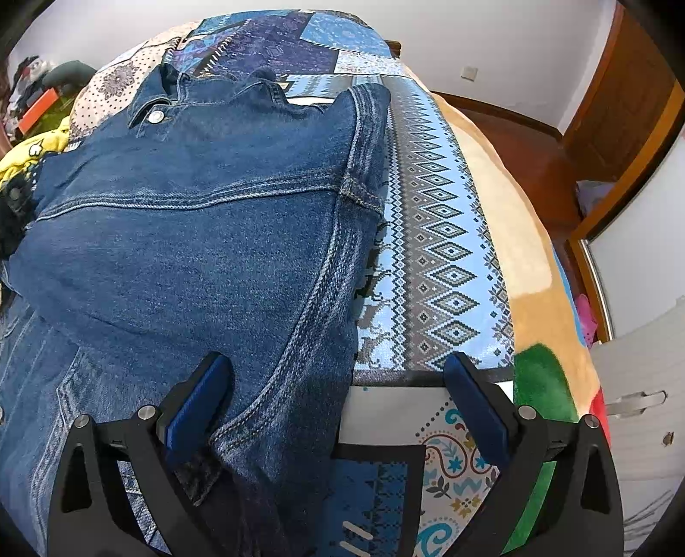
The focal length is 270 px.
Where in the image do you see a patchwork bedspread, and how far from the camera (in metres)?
[438, 222], 0.141 metres

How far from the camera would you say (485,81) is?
41.53 inches

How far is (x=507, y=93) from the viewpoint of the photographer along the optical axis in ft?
3.580

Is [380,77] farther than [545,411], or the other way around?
[380,77]

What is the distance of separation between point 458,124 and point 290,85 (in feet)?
0.752

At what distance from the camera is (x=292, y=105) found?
0.208 metres

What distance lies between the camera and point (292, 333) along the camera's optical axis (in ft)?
0.323

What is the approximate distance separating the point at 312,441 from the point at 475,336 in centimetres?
8.4

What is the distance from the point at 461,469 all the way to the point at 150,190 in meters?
0.217

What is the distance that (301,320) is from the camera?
0.101 metres

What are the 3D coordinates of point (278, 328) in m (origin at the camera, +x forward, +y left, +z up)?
(0.099, 0.024, -0.019)

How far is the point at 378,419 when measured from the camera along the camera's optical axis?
0.096m

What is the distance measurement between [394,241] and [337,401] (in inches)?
3.28

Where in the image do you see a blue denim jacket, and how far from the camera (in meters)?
[205, 222], 0.113 meters

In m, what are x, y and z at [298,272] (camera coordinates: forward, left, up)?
(0.106, 0.018, 0.002)

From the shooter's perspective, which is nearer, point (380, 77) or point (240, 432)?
point (240, 432)

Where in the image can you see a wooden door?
(619, 105)

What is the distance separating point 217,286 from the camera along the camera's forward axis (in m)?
0.102

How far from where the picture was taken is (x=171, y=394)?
0.068m

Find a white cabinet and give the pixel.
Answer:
(641, 387)

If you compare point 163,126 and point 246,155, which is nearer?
point 246,155
